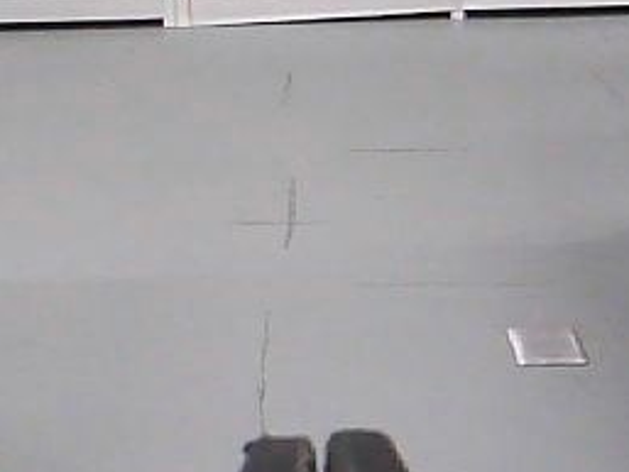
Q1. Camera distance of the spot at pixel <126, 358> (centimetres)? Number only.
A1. 202.8

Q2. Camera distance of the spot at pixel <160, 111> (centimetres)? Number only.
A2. 317.2

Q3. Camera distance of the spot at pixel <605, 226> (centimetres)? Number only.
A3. 245.7

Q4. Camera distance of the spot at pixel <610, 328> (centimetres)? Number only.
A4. 207.0

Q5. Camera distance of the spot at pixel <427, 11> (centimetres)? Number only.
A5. 392.3

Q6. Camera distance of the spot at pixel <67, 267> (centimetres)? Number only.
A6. 233.8

